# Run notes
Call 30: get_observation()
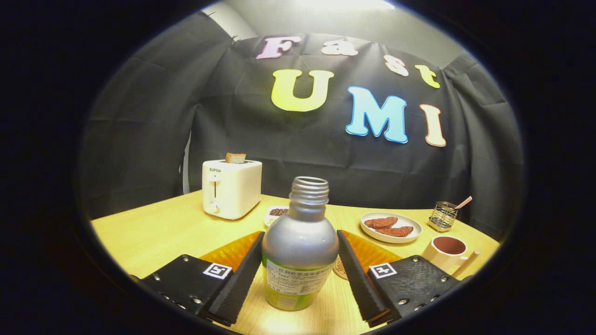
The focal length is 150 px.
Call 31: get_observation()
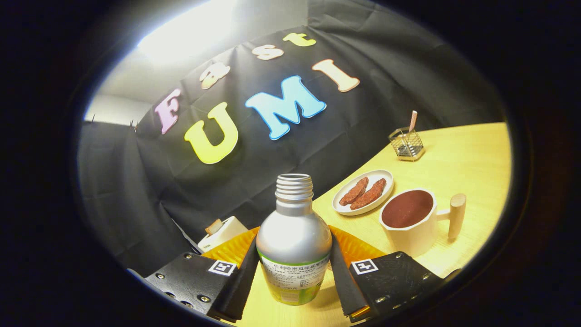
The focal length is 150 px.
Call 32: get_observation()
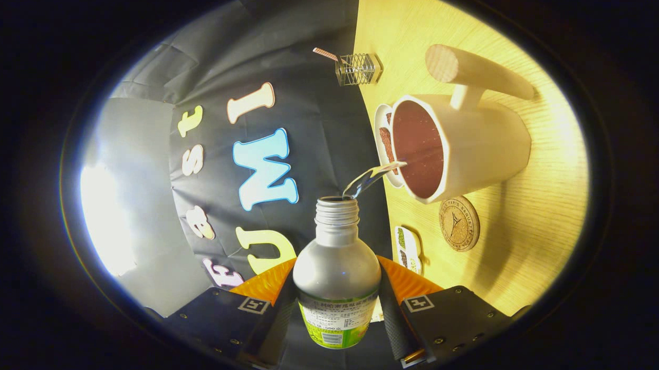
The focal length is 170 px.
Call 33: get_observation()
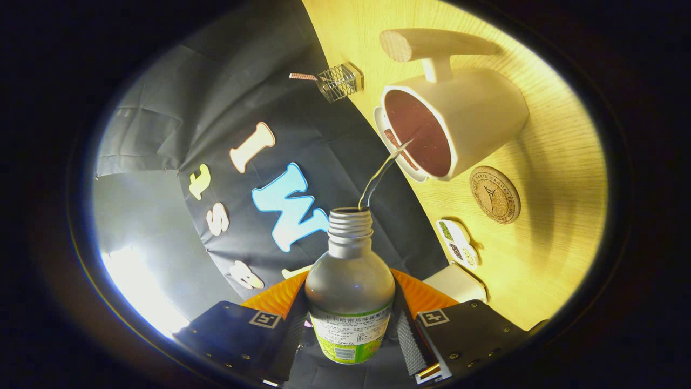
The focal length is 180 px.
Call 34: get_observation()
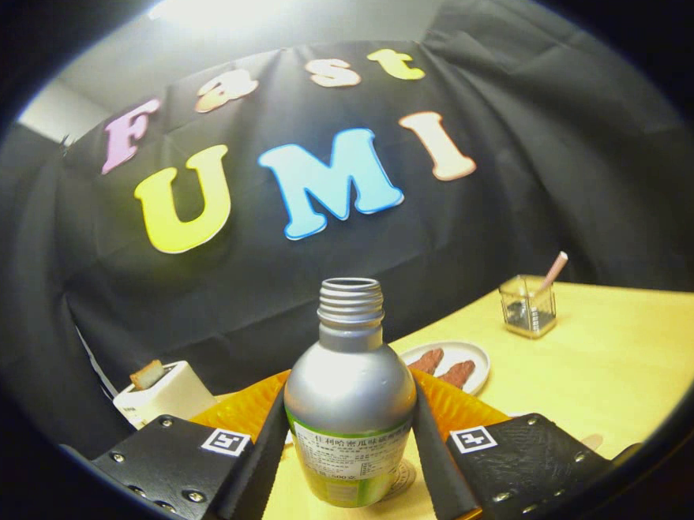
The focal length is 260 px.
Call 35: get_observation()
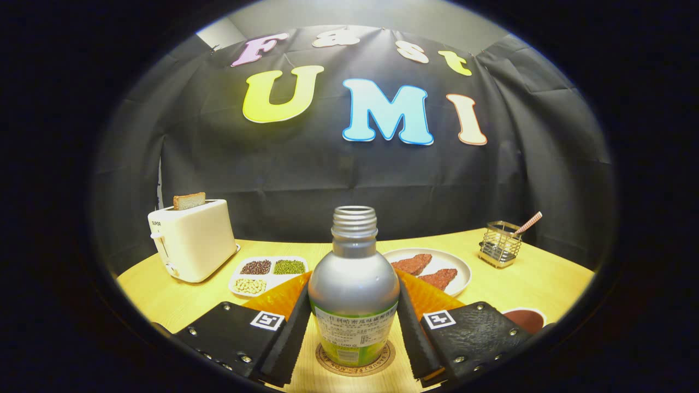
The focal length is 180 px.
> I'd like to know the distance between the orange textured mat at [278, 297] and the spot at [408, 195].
Roughly 54.1 cm.
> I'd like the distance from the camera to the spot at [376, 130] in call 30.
Somewhere near 62.2 cm.
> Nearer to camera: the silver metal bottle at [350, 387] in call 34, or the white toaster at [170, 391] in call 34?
The silver metal bottle, I think.
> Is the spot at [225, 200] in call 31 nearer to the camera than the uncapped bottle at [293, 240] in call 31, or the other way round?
The uncapped bottle at [293, 240] in call 31.
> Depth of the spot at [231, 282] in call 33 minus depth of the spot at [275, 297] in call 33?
It's 75.1 cm deeper.
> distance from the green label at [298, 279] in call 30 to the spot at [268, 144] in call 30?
They're about 63.5 cm apart.
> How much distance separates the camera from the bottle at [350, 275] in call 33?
Maybe 9.7 cm.
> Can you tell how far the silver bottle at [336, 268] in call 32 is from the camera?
Close to 9.3 cm.
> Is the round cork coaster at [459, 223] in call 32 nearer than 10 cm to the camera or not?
No
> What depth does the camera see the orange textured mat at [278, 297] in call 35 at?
Around 9.3 cm.
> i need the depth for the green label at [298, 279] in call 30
Close to 9.2 cm.
